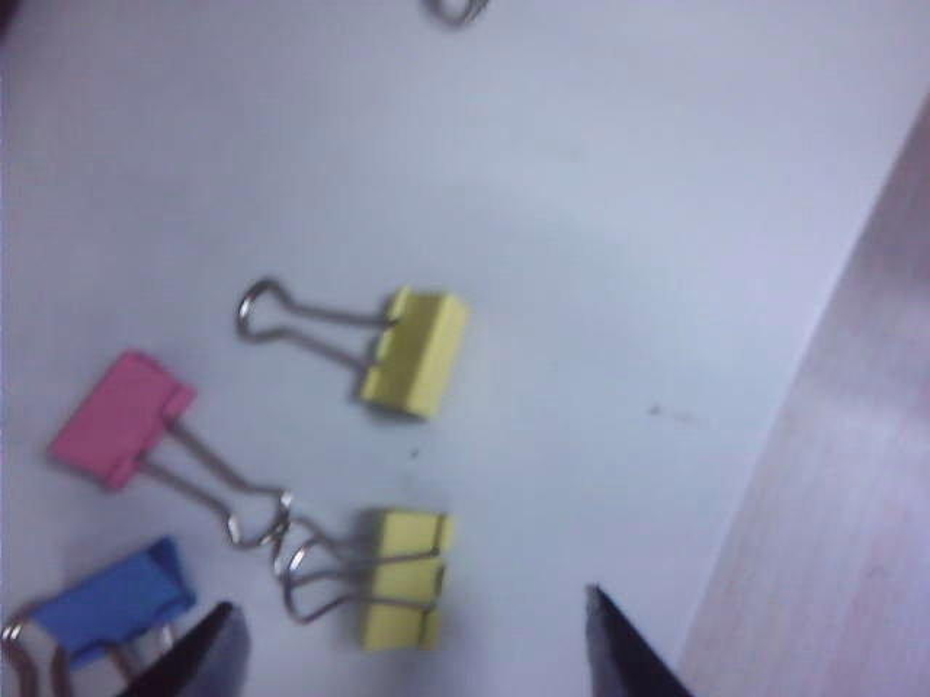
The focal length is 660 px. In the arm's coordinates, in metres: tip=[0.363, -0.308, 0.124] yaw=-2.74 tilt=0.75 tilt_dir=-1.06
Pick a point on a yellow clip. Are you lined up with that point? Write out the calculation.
Yellow clip: at (414, 356)
Where the gripper would land if it went straight down: (451, 584)
Error right in the picture ≈ -0.008 m
Error up in the picture ≈ 0.046 m
Picture right, in the arm's axes = (cos(yaw), sin(yaw)) = (cos(-2.74), sin(-2.74)) = (-0.920, -0.391)
Picture up, in the arm's axes = (-sin(yaw), cos(yaw)) = (0.391, -0.920)
Move = error right × picture right + error up × picture up = -0.008 × (-0.920, -0.391) + 0.046 × (0.391, -0.920) = (0.025, -0.039) m
Goal = tip + move = (0.363, -0.308) + (0.025, -0.039) = (0.388, -0.347) m
Distance to move = √(0.025² + (-0.039)²) = 0.046 m
Lined up (within 0.02 m)? 0.046 ≥ 0.02, so no
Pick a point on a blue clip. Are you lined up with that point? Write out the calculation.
Blue clip: at (137, 594)
Where the gripper would land if it went straight down: (451, 584)
Error right in the picture ≈ -0.061 m
Error up in the picture ≈ -0.002 m
Picture right, in the arm's axes = (cos(yaw), sin(yaw)) = (cos(-2.74), sin(-2.74)) = (-0.920, -0.391)
Picture up, in the arm's axes = (-sin(yaw), cos(yaw)) = (0.391, -0.920)
Move = error right × picture right + error up × picture up = -0.061 × (-0.920, -0.391) + (-0.002) × (0.391, -0.920) = (0.055, 0.026) m
Goal = tip + move = (0.363, -0.308) + (0.055, 0.026) = (0.418, -0.282) m
Distance to move = √(0.055² + 0.026²) = 0.061 m
Lined up (within 0.02 m)? 0.061 ≥ 0.02, so no
